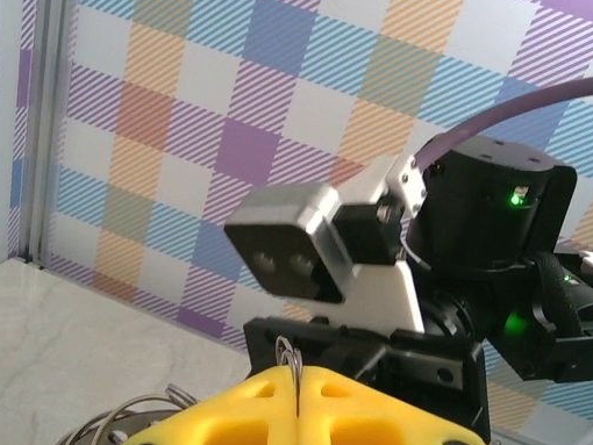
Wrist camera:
(1) the camera and the spot at (168, 179) more than 0.35 m apart?
Solution: Yes.
(2) Which of the spot at (198, 106) and the spot at (452, 416) is at the front, depth-wise? Reply in plain English.
Solution: It looks like the spot at (452, 416) is nearer.
(3) Work out how far the spot at (63, 135) is from the camera's viewpoint. Use m. Reply in plain English.
Solution: The camera is 0.758 m from the spot at (63, 135).
(4) Does the spot at (592, 433) appear closer to the camera than the spot at (120, 202) in this picture?
Solution: Yes.
(5) What distance separates the spot at (408, 274) from the camera in m? Reply in plain English.
Solution: Its depth is about 0.176 m.
(6) How far apart, point to point, are the spot at (120, 202) and the spot at (63, 135) in m? Reply in plain English.
Solution: About 0.145 m apart.
